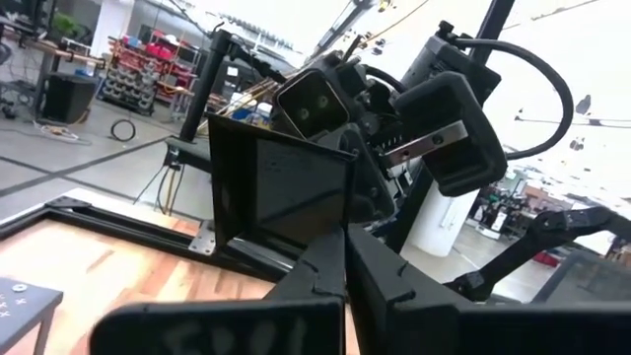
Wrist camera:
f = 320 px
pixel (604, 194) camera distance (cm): 352.0
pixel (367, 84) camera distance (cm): 23.0
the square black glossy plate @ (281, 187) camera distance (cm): 14.6
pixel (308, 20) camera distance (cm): 419.1
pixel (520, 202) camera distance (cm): 420.7
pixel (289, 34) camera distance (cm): 430.7
